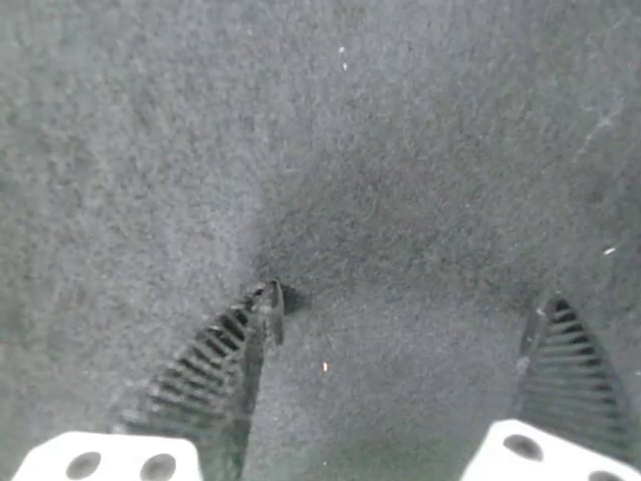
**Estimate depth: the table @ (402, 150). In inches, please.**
4.2 in

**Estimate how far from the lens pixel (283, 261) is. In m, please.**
0.116 m

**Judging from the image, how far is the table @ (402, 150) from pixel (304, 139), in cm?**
2.3 cm

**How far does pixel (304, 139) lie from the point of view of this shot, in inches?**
4.1 in

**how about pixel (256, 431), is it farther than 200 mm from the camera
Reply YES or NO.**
NO

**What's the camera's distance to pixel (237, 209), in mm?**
111 mm

